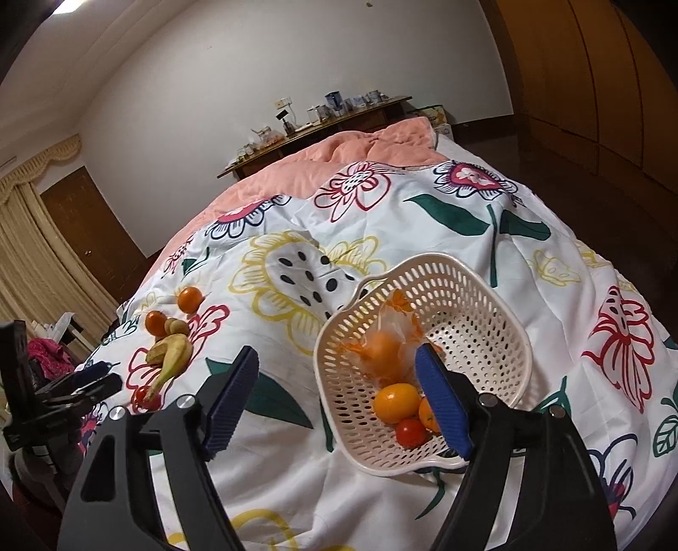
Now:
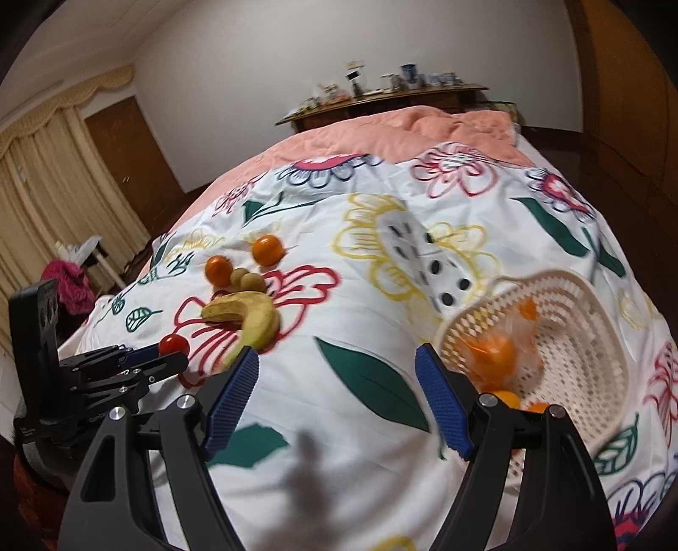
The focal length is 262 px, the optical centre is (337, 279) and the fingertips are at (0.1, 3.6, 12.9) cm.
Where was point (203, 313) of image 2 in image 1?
[146, 358]
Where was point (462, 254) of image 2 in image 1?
[358, 266]
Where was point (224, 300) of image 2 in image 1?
[157, 345]
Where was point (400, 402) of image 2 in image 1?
[273, 402]
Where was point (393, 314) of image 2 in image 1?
[270, 332]
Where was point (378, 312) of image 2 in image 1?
[254, 332]
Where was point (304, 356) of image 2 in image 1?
[197, 374]
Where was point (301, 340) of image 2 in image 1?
[198, 362]
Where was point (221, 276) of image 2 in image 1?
[158, 327]
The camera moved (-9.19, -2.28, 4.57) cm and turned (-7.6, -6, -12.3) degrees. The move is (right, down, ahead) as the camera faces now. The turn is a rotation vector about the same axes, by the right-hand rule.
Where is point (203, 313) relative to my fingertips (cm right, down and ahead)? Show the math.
Same point in image 1: (146, 358)
Lens distortion: too large to triangulate
Depth by eye ≈ 26.3 cm
Right of the camera ≈ -14.9 cm
Down from the camera ≈ 3.8 cm
Offset = (right, down, depth) − fingertips = (-14.9, 3.8, 26.3) − (0.1, 3.6, 12.9) = (-15.0, 0.2, 13.4) cm
Between the fingers? no
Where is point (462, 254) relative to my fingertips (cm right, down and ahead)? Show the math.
Same point in image 1: (358, 266)
Lens distortion: too large to triangulate
Depth by eye ≈ 32.1 cm
Right of the camera ≈ 16.9 cm
Down from the camera ≈ -3.4 cm
Offset = (right, down, depth) − fingertips = (16.9, -3.4, 32.1) − (0.1, 3.6, 12.9) = (16.8, -7.0, 19.2) cm
Between the fingers? no
